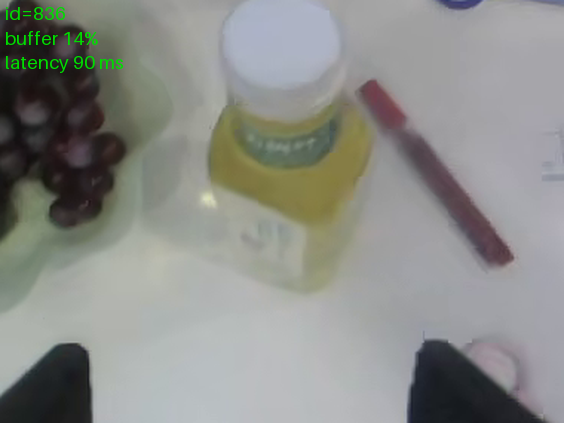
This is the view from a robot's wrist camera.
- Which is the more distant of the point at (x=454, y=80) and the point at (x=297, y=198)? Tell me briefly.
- the point at (x=454, y=80)
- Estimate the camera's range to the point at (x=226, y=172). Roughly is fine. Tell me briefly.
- 283mm from the camera.
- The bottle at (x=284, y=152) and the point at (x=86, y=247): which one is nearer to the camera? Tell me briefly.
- The nearer one is the bottle at (x=284, y=152).
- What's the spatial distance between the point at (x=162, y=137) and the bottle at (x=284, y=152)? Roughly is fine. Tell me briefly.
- About 192mm apart.
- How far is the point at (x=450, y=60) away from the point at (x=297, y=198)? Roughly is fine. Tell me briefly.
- Straight line: 211mm.
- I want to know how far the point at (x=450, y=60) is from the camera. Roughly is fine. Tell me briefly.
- Looks like 447mm.
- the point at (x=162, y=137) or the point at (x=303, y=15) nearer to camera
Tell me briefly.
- That would be the point at (x=303, y=15).
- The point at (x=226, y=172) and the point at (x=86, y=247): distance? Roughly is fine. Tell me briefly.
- Around 159mm, point to point.
